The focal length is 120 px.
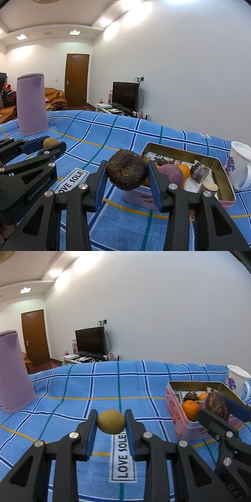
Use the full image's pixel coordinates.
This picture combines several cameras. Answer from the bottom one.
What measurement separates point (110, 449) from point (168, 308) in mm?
1374

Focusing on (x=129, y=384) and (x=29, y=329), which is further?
(x=29, y=329)

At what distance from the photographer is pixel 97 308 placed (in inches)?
67.21

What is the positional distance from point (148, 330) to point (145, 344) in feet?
0.612

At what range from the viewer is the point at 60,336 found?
2.805 meters

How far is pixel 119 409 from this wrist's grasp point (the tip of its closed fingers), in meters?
0.137

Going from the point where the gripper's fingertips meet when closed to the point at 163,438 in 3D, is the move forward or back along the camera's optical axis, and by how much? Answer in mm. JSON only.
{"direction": "forward", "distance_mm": 52}

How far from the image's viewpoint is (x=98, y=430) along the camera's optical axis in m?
0.199

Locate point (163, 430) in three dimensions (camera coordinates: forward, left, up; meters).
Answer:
(0.199, -0.075, -0.099)

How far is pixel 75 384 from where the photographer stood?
0.324 metres

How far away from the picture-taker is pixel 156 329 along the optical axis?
50.67 inches

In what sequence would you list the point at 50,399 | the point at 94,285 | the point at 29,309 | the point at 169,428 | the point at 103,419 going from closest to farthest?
the point at 103,419
the point at 169,428
the point at 50,399
the point at 94,285
the point at 29,309

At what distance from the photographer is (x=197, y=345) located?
3.454 feet

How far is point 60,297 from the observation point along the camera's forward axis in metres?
2.280

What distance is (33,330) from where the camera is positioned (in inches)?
116.31

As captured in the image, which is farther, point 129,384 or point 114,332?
point 114,332

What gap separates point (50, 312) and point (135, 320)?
327.6cm

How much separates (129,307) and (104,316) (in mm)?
496

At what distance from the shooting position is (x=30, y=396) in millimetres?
269

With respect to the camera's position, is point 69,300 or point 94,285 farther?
point 69,300

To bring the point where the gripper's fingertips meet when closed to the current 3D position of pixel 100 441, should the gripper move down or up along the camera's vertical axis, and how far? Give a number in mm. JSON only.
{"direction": "down", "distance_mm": 68}

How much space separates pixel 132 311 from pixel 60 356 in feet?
8.973

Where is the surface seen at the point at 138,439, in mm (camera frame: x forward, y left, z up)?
(75, -11, -44)

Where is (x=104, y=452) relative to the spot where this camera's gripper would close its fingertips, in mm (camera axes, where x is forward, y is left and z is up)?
(28, 14, -77)

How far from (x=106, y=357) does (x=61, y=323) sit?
204.3cm

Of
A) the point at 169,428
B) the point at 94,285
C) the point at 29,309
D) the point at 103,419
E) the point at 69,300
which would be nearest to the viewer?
the point at 103,419

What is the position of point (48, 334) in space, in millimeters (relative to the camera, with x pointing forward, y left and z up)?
(3437, 2748, 1579)
